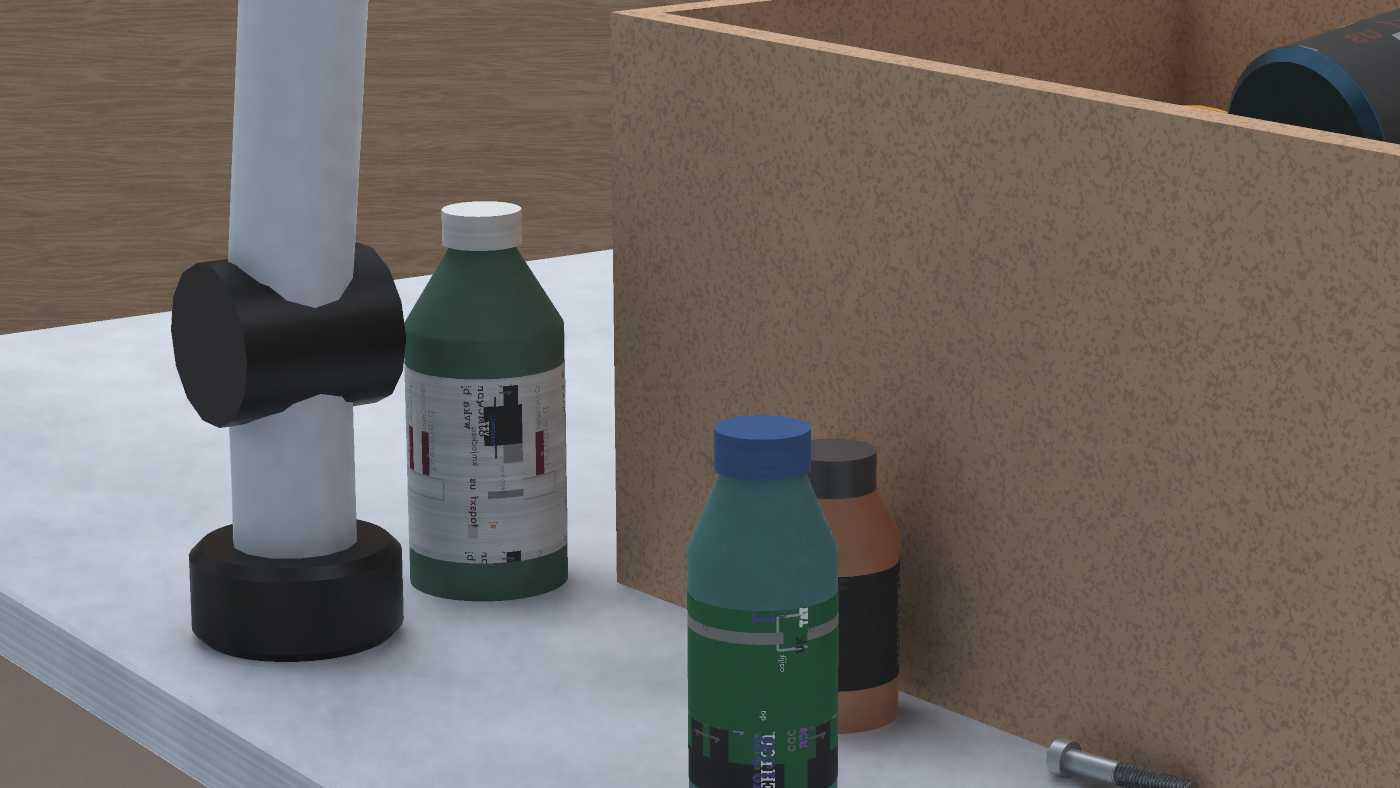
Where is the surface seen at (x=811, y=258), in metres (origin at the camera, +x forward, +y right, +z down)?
(1.271, 0.039, -0.047)

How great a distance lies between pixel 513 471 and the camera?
1.364 meters

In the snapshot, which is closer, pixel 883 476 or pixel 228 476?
pixel 883 476

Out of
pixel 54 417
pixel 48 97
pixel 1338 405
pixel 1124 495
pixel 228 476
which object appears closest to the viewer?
pixel 1338 405

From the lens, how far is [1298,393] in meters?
1.095

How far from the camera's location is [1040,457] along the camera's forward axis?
119.2 cm

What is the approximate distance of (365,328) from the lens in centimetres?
129.6

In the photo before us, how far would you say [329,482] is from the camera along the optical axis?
130.7 centimetres

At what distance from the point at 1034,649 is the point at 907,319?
0.120m

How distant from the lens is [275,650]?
129.9 cm

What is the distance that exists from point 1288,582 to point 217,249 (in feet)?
11.139

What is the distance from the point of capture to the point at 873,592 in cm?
121.8

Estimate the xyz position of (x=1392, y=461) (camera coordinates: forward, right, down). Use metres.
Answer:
(1.069, 0.203, 0.020)

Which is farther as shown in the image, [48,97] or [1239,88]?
[48,97]

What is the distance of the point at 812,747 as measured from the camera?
1123 mm

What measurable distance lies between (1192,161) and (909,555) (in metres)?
0.204

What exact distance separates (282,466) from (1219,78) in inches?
17.43

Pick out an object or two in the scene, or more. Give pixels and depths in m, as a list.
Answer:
- bottle (485, 418): 1.356 m
